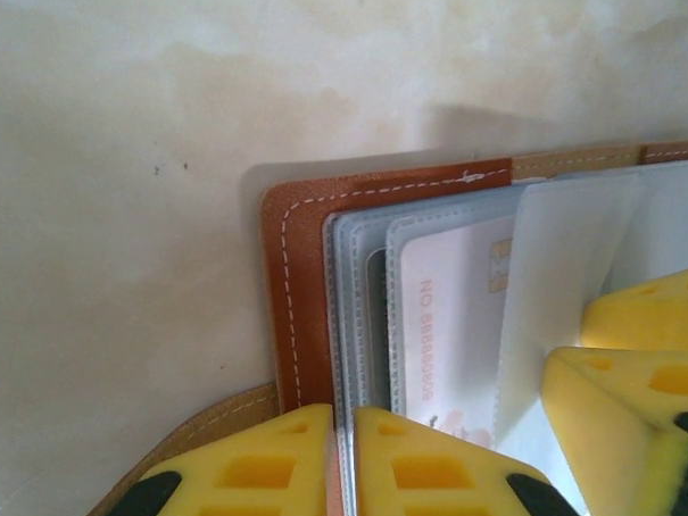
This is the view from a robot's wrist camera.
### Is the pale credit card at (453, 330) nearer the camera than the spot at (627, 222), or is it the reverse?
The pale credit card at (453, 330).

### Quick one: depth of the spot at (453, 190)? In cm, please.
Around 9.5 cm.

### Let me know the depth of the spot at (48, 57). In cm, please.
Around 6.4 cm.

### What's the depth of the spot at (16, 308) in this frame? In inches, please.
Around 2.8 in.

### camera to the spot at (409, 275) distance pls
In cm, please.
Around 8.5 cm.

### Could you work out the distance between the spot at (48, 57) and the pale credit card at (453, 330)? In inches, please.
Around 3.4 in.

